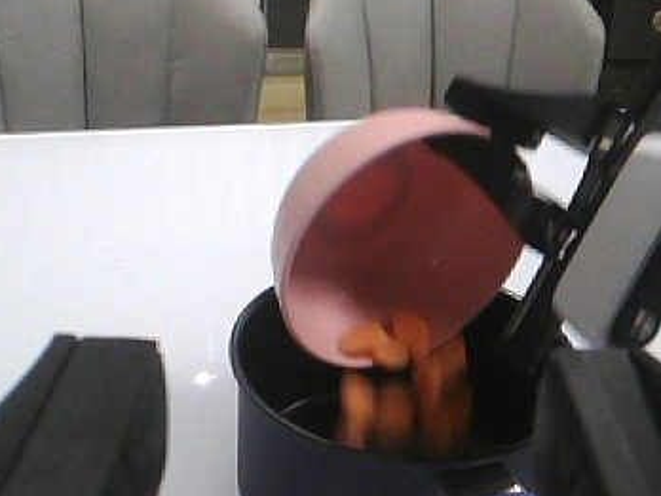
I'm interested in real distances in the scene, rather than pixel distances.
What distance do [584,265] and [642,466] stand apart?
224 mm

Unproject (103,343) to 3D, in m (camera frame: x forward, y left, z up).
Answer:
(0.104, 0.025, -0.010)

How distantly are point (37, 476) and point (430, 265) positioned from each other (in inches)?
15.53

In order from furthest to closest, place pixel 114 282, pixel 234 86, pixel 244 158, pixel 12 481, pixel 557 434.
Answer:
pixel 234 86 > pixel 244 158 > pixel 114 282 > pixel 557 434 > pixel 12 481

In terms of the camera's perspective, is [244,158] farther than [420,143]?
Yes

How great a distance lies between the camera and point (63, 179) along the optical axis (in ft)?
2.652

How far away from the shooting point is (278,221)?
410 mm

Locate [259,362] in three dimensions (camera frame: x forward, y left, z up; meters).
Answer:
(0.497, 0.037, -0.060)

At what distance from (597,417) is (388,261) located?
1.223 feet

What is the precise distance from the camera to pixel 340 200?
44.2 cm

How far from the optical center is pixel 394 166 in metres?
0.444

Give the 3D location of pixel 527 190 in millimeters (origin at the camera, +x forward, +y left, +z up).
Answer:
(380, -81, 23)

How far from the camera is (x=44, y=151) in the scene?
86.0cm

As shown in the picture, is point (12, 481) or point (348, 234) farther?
point (348, 234)

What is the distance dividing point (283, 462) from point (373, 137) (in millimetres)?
147

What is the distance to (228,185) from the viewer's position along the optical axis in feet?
2.675

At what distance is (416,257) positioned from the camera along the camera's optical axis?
1.547 feet

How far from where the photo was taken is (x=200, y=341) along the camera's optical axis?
60.1 centimetres

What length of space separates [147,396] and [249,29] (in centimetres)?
121.6

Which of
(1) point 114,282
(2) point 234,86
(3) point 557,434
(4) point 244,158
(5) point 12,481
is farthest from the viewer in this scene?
(2) point 234,86

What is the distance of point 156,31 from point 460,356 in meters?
0.970

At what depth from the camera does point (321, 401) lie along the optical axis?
545mm

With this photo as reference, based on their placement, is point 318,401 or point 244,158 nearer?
point 318,401
